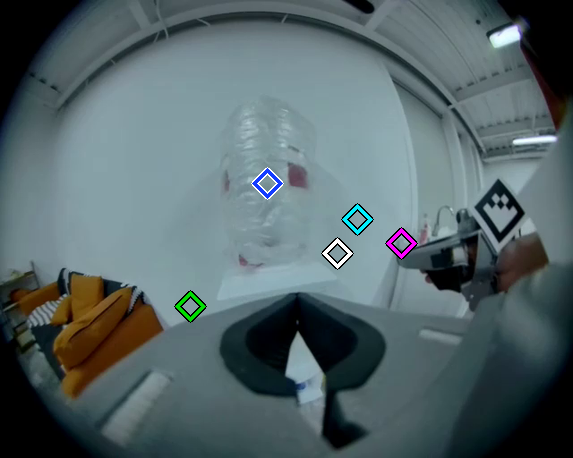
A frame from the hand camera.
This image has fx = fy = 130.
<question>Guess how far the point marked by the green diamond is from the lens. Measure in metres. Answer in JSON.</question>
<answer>{"result_m": 0.614}</answer>
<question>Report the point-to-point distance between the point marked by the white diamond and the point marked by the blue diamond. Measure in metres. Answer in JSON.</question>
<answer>{"result_m": 0.558}</answer>
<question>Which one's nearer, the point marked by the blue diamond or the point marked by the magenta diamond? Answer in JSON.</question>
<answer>{"result": "point marked by the blue diamond"}</answer>
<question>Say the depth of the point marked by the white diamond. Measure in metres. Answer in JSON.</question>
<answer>{"result_m": 0.724}</answer>
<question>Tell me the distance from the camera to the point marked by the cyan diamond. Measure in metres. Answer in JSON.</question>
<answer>{"result_m": 0.725}</answer>
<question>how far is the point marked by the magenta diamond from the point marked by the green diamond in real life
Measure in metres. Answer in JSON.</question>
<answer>{"result_m": 1.451}</answer>
